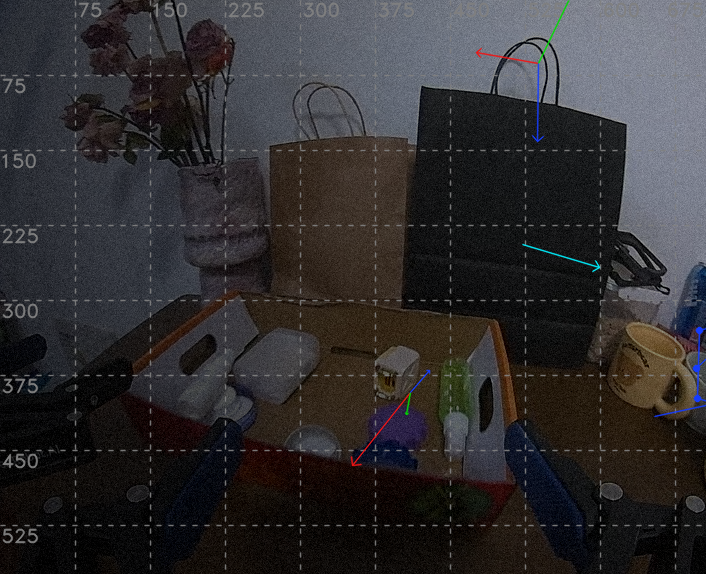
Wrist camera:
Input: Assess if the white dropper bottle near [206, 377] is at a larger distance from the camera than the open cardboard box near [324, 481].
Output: yes
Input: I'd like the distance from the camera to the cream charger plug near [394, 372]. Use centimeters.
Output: 32.4 cm
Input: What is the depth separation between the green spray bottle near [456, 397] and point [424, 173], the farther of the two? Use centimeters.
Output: 6.3 cm
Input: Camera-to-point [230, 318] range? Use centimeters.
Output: 40.8 cm
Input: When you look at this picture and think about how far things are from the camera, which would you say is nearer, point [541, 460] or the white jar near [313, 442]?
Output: point [541, 460]
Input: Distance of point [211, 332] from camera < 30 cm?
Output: no
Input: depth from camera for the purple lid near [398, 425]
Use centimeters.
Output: 28.1 cm
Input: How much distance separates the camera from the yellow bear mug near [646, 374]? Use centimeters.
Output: 27.8 cm
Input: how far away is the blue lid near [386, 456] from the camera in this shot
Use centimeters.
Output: 24.2 cm
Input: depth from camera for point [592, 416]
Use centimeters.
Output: 29.1 cm
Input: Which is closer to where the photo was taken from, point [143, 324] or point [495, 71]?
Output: point [495, 71]
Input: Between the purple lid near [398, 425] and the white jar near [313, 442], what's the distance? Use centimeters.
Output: 7.6 cm
